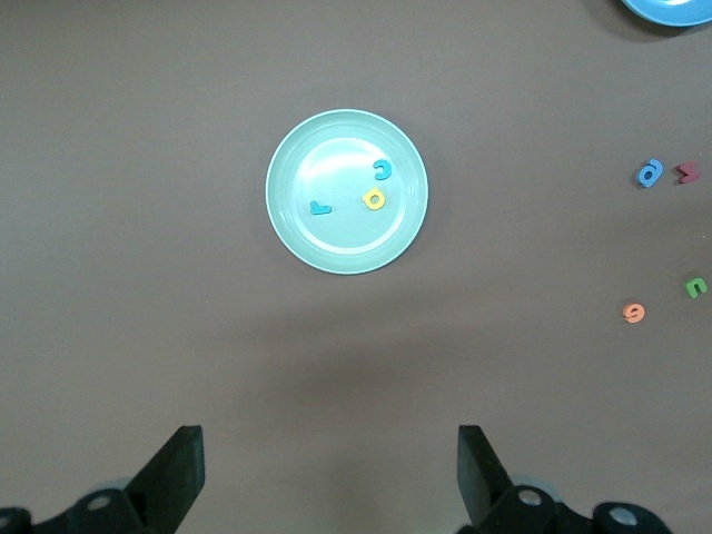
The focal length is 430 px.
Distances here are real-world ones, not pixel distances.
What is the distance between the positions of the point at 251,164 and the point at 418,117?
0.217m

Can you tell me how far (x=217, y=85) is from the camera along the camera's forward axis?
0.525 meters

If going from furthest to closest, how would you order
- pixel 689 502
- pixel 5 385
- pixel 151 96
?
pixel 689 502 > pixel 5 385 > pixel 151 96

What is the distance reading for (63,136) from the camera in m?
0.530

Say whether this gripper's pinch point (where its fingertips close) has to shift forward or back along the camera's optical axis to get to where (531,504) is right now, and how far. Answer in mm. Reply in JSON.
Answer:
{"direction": "back", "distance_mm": 63}

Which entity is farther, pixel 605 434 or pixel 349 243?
pixel 605 434

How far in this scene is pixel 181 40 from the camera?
0.516 metres

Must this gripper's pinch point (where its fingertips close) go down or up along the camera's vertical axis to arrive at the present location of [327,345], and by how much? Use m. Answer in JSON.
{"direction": "down", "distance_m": 0.036}

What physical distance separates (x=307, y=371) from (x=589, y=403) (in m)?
0.394

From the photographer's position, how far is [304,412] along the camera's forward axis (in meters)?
0.591

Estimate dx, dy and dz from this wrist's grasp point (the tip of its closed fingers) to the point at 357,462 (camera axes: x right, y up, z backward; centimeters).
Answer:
(0.8, -20.5, -43.9)

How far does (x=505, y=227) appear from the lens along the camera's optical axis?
1.835 feet

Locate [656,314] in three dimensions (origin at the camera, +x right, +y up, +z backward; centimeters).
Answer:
(40.5, -5.8, -58.2)

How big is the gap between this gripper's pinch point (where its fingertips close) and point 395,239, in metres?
0.399

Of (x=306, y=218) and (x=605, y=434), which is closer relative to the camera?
(x=306, y=218)

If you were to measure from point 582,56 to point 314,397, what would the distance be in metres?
0.557

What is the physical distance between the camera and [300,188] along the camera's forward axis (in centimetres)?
53.9

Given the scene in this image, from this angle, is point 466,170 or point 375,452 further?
point 375,452

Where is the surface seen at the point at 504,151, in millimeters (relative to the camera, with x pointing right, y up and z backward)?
(184, 152, -545)

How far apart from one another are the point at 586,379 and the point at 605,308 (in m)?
0.103

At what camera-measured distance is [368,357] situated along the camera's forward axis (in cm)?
58.1

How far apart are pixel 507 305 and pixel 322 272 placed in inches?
9.88

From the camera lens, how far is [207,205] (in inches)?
21.51

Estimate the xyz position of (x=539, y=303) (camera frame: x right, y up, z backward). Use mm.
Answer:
(240, -42, -575)

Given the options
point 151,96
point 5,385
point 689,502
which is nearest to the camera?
point 151,96

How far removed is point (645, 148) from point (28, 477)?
37.04 inches

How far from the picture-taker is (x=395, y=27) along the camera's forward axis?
51.9cm
